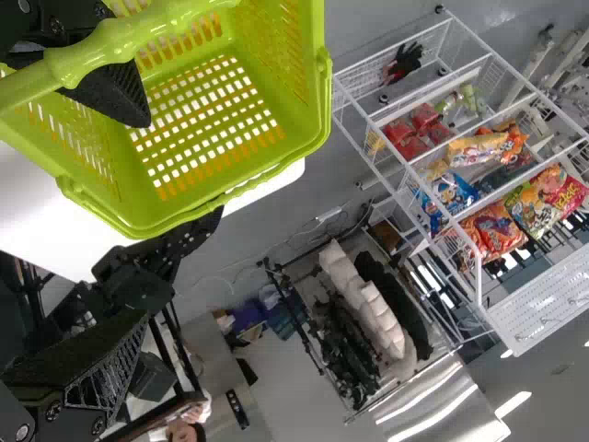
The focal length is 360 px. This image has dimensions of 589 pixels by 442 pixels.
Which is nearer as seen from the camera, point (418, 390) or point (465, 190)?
point (465, 190)

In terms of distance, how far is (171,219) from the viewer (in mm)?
413

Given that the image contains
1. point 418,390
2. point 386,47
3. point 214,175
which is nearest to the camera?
point 214,175

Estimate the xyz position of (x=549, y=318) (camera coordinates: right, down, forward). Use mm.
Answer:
(1005, 395, 1404)

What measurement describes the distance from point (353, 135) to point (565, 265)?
1.36 meters

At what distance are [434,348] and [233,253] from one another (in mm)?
2048

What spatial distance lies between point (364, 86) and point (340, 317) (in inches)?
77.93

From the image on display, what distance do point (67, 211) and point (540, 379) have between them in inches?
242.01

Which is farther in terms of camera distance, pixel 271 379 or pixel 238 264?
pixel 271 379

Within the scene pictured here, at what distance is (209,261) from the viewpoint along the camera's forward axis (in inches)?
111.99

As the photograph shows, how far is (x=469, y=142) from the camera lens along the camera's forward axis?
148.9 centimetres

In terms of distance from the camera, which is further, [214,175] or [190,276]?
[190,276]

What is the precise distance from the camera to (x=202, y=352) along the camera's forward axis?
11.802ft

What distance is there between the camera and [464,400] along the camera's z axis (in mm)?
3334

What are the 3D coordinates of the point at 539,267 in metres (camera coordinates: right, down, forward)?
(3.242, 0.659, 4.719)

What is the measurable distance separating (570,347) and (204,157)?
22.259ft

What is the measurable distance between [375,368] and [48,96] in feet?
10.72

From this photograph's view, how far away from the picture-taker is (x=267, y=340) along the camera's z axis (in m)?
4.80

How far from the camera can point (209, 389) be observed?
3462 mm

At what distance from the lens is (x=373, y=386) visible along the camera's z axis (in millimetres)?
2943

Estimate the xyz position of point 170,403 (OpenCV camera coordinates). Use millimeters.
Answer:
(-519, 786, 1511)

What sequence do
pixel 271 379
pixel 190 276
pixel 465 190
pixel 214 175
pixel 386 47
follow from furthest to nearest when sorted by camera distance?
pixel 271 379 → pixel 190 276 → pixel 386 47 → pixel 465 190 → pixel 214 175

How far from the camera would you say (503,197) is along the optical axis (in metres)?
1.56
